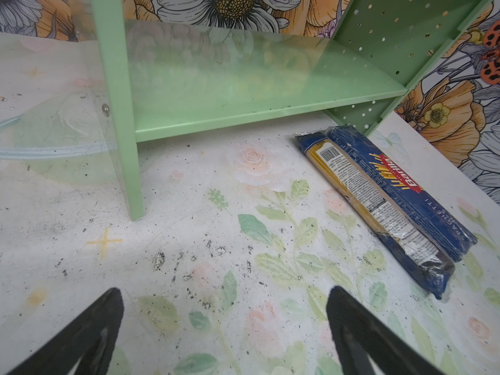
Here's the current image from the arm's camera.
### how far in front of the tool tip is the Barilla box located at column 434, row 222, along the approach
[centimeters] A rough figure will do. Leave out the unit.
20

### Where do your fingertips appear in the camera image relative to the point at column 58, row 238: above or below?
below

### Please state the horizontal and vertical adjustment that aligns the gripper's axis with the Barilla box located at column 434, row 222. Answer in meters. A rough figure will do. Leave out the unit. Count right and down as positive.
0.33, 0.11

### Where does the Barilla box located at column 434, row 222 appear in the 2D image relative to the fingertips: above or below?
above

